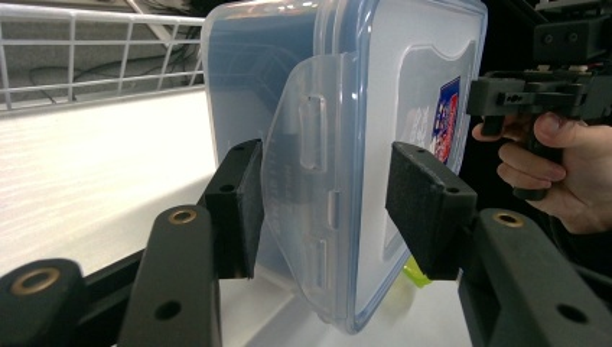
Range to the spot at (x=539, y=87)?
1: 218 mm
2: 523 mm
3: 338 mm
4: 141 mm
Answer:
1
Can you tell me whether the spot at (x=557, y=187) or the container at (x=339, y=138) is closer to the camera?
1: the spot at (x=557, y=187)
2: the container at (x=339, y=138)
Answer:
2
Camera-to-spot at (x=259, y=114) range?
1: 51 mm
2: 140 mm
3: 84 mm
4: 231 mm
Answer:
2
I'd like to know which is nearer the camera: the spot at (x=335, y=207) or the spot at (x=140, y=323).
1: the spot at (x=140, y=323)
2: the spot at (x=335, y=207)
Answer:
1
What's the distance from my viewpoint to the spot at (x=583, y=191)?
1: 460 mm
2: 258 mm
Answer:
2
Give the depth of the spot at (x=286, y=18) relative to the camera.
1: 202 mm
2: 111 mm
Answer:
2
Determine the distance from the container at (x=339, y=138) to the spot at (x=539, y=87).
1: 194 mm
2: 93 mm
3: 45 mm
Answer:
1
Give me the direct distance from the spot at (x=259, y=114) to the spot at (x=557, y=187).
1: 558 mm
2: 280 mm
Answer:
2
